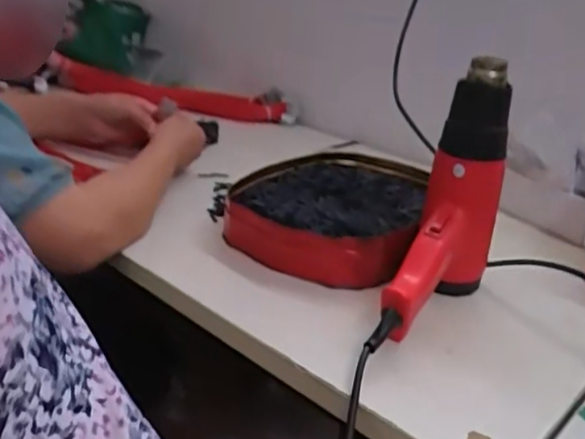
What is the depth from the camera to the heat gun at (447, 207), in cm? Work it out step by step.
Edges: (502, 59), (398, 342)
True size across the view ≈ 27.9 cm
Size in pixels = √((502 − 398)² + (342 − 59)²) = 302 px
Focal length ≈ 620 px
Distance = focal length × true size / size in pixels = 620 × 27.9 / 302 = 57.3 cm
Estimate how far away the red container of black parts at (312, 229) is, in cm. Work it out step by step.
Edges: (223, 217), (420, 217)
True size across the view ≈ 25.5 cm
Size in pixels = 420 − 223 = 197 px
Distance = focal length × true size / size in pixels = 620 × 25.5 / 197 = 80.3 cm
